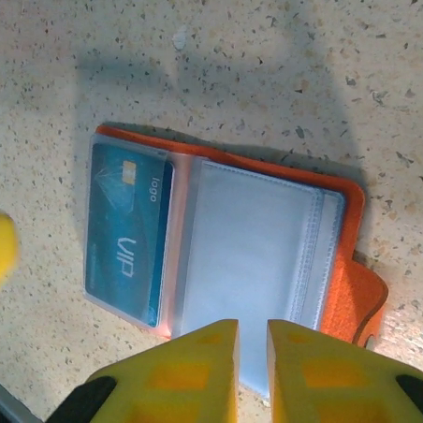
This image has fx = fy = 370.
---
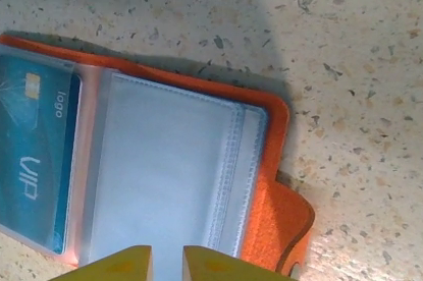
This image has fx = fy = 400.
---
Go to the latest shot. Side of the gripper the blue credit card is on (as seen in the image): left
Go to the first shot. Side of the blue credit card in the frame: left.
